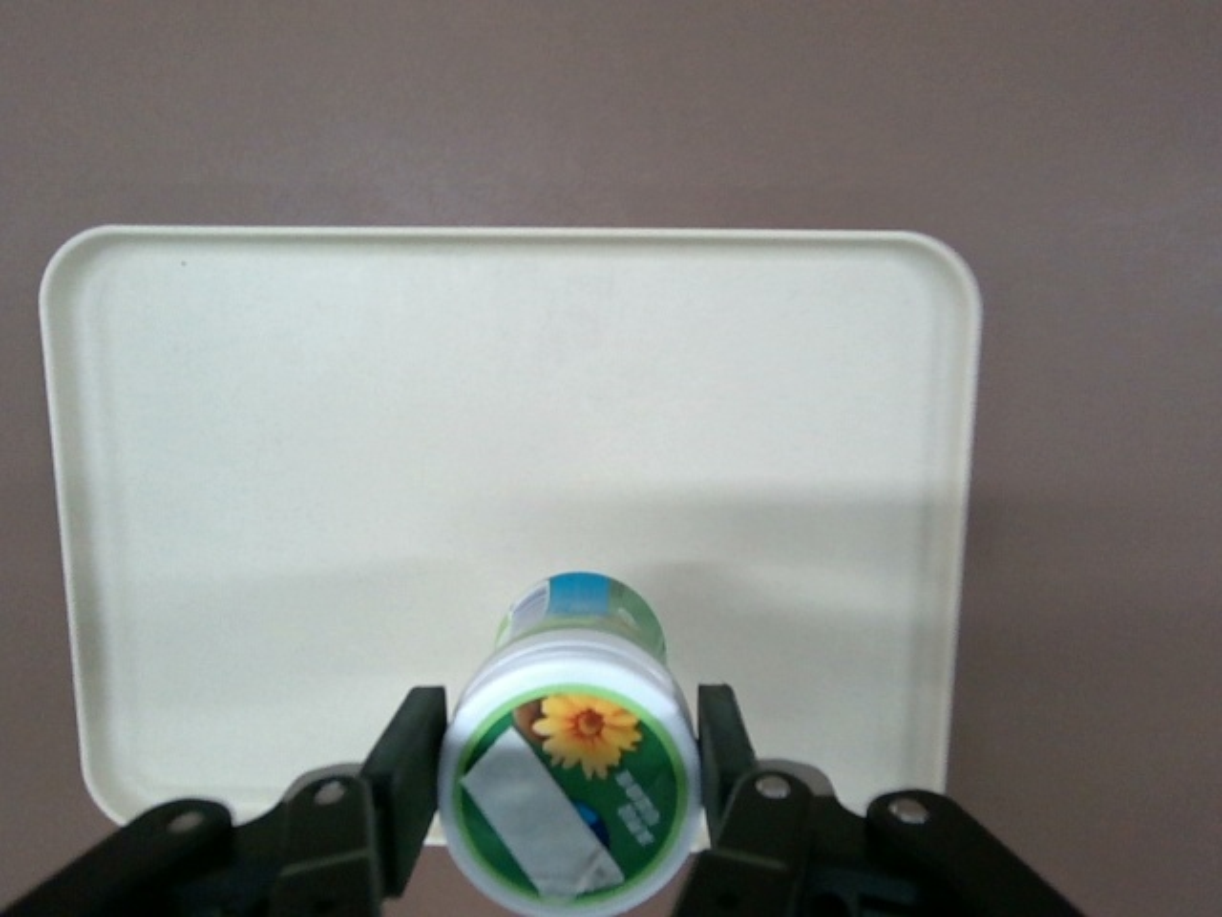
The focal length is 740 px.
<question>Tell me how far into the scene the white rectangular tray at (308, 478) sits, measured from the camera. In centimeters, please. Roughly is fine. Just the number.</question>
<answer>32</answer>
